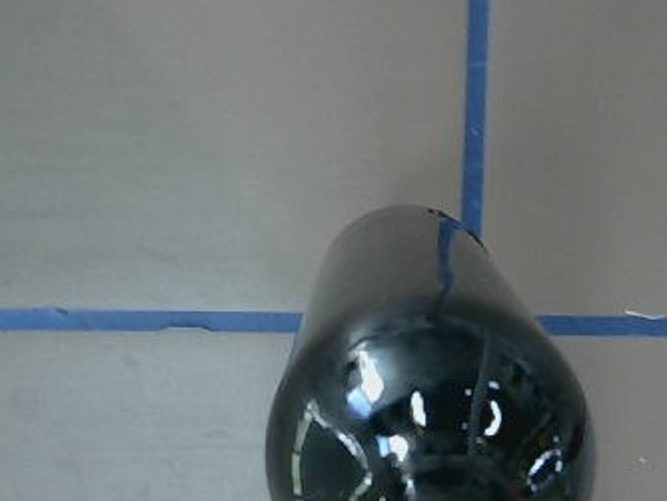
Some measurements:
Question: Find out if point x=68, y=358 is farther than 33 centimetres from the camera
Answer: Yes

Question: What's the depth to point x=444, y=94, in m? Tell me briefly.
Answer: Seen from the camera, point x=444, y=94 lies at a depth of 0.425 metres.

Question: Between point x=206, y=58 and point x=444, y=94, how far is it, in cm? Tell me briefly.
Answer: The distance of point x=444, y=94 from point x=206, y=58 is about 11.0 centimetres.

